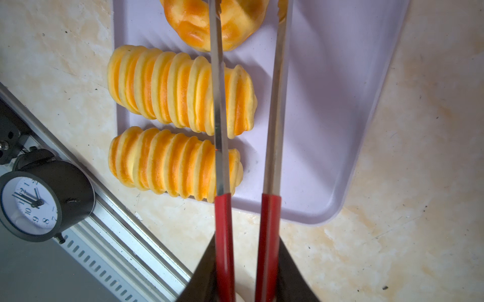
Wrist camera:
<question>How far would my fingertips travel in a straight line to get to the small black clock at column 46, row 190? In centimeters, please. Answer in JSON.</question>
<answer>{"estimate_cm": 26.3}</answer>
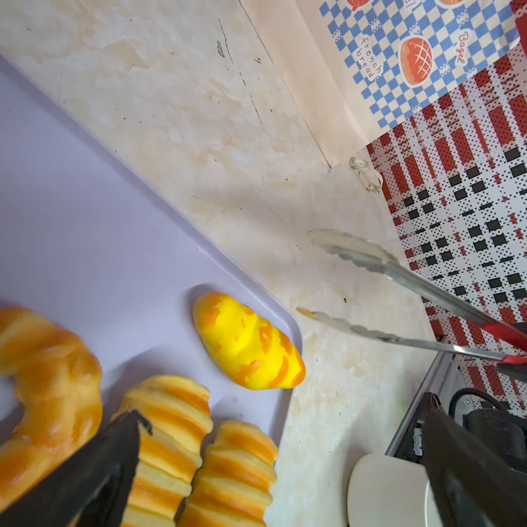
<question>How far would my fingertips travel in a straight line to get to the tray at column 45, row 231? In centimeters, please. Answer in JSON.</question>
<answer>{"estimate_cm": 20.2}</answer>
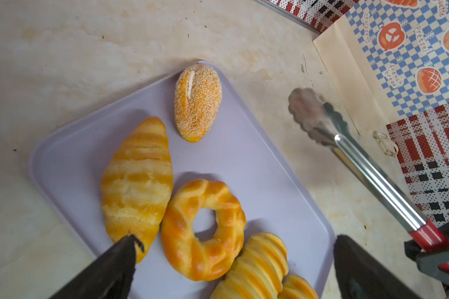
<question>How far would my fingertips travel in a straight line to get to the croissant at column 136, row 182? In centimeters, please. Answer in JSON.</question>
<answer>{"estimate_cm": 13.9}</answer>
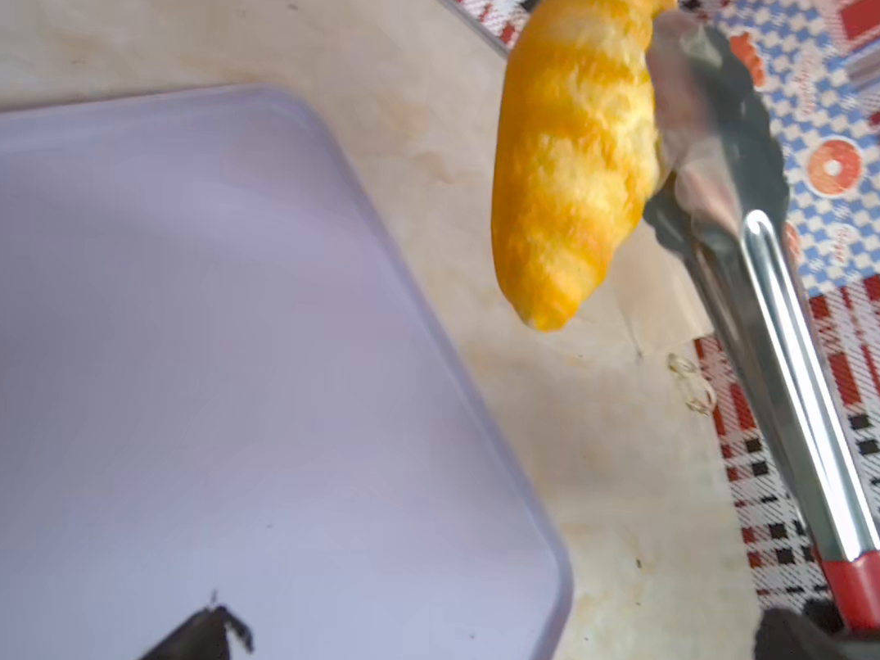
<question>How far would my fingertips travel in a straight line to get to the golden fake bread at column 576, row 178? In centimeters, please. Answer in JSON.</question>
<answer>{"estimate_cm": 12.4}</answer>
